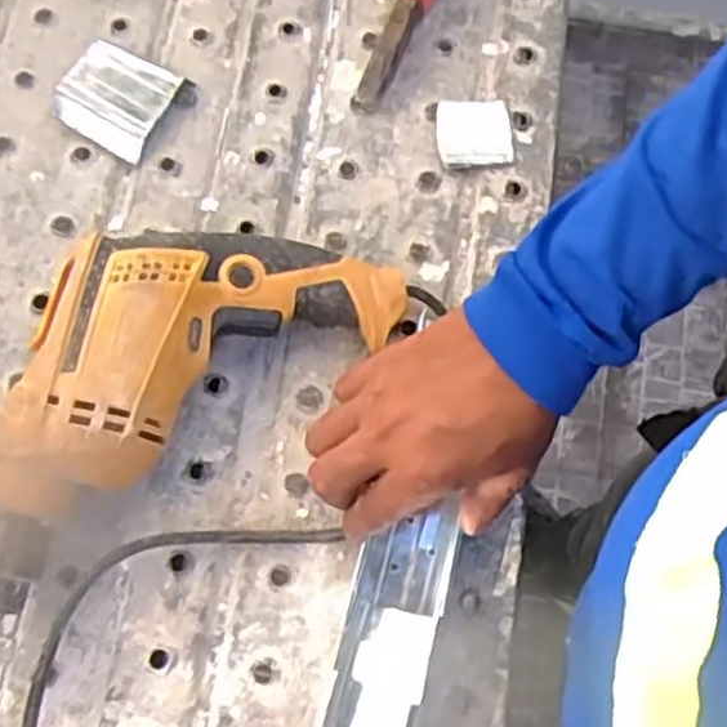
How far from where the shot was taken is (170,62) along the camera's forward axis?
0.600m

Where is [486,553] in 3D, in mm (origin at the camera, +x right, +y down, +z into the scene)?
(65, 100, 481)

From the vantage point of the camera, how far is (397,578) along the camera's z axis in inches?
18.89

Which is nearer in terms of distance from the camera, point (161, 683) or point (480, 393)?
point (480, 393)

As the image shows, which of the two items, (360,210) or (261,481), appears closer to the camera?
(261,481)

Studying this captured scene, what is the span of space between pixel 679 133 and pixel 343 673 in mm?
297

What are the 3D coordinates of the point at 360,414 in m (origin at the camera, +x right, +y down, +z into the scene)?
(-0.001, 0.024, 0.429)

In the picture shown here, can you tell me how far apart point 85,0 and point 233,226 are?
19.6 cm

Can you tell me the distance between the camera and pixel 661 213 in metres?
0.367

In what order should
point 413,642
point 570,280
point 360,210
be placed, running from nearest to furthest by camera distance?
point 570,280 < point 413,642 < point 360,210

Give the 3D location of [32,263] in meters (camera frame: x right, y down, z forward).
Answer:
(-0.193, -0.058, 0.545)

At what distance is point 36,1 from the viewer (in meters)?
0.615

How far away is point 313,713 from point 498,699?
0.094 metres

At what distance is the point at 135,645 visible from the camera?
0.471 meters

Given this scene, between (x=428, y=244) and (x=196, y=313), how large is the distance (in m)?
0.151

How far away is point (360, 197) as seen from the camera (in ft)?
1.820

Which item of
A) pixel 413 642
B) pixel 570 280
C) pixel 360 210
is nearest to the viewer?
pixel 570 280

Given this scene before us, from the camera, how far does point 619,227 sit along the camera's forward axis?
1.225 feet

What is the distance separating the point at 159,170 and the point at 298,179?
8.5 centimetres

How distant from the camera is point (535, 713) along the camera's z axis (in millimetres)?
1274

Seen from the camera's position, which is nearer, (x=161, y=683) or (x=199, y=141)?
(x=161, y=683)

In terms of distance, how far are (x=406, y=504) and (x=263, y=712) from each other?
13.4 cm

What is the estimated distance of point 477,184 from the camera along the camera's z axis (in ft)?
1.863
